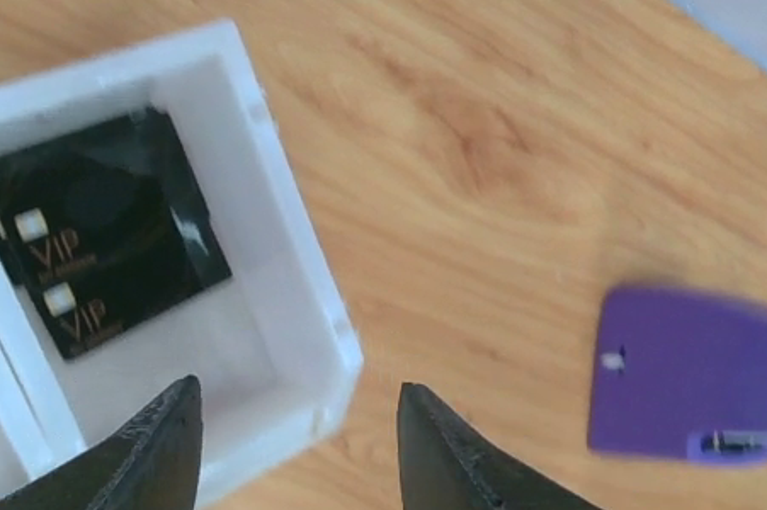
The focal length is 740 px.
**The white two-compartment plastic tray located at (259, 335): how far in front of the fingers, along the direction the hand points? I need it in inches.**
5.4 inches

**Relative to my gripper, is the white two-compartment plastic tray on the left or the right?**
left

